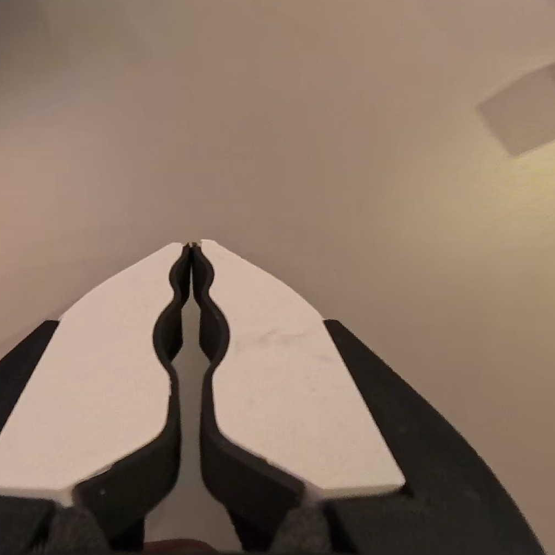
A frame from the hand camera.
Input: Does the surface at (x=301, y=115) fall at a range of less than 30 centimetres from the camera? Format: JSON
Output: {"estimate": true}
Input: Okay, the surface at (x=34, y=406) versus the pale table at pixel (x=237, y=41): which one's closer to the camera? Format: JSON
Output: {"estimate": "surface at (x=34, y=406)"}
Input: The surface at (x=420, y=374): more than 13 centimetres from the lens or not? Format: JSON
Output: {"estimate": true}
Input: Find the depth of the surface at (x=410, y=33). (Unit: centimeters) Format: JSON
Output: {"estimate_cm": 19.3}
